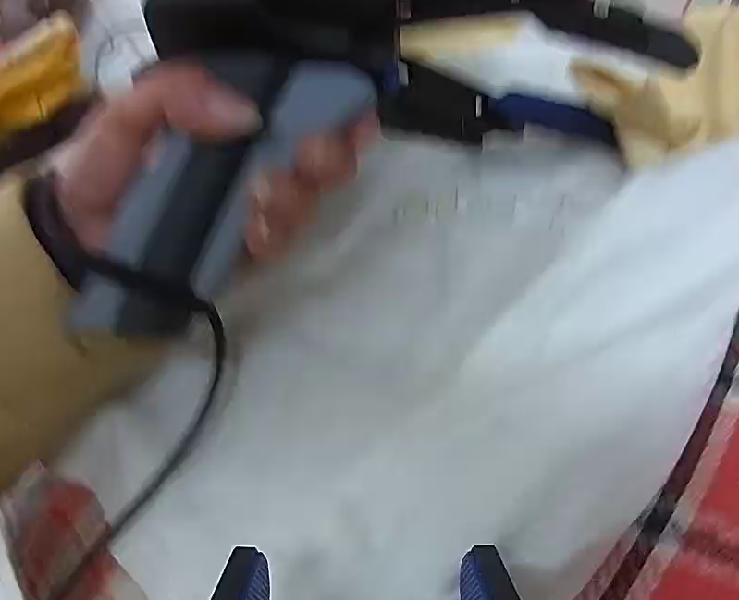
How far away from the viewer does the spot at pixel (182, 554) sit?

The spot at pixel (182, 554) sits about 18.2 centimetres away.

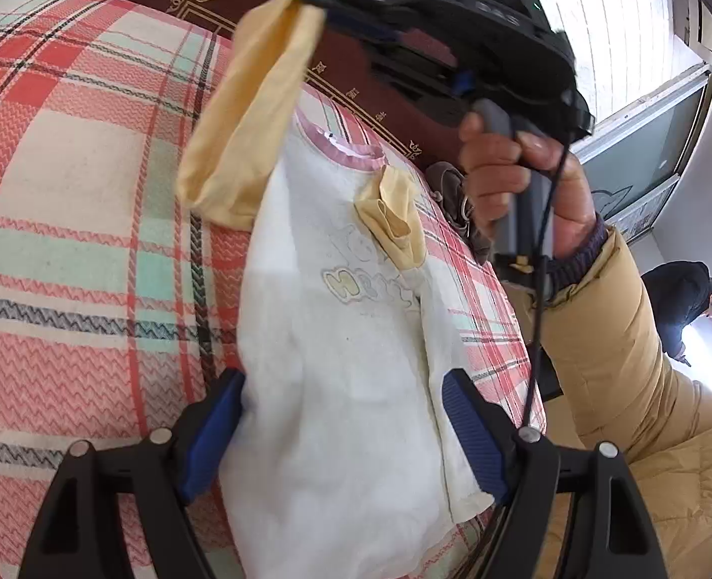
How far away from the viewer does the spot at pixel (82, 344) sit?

The spot at pixel (82, 344) sits about 7.4 centimetres away.

